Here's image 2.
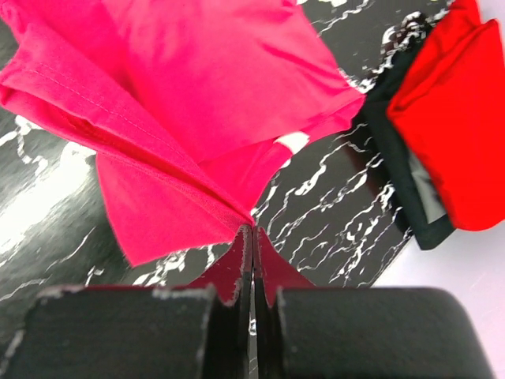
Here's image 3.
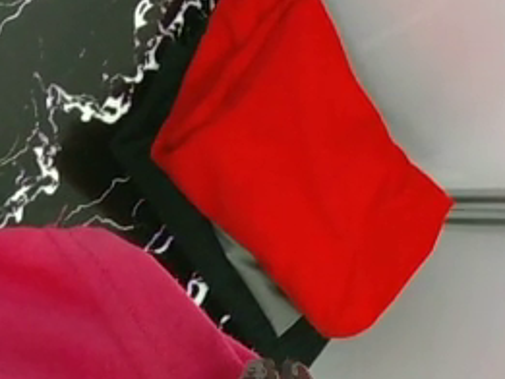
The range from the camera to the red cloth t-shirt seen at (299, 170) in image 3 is 21.5 inches.
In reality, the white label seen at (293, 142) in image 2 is 1.0 inches wide.
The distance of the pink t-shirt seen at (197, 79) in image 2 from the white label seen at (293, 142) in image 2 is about 4.7 inches.
